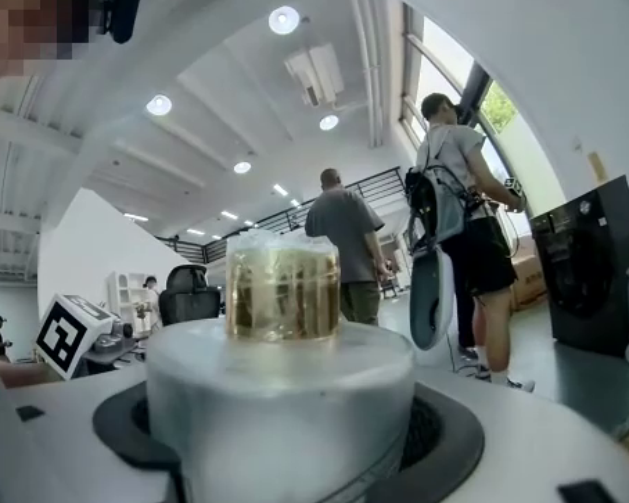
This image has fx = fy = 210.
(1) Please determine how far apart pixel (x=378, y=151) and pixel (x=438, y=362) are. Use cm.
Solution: Looks like 698.3 cm.
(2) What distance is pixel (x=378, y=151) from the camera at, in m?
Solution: Around 6.852 m.
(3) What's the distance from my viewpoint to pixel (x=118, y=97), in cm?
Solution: It's about 91.7 cm away.
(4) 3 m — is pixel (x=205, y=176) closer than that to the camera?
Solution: No.
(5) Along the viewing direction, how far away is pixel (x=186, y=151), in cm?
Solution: Close to 539.1 cm.
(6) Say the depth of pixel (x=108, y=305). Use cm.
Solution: About 256.0 cm.
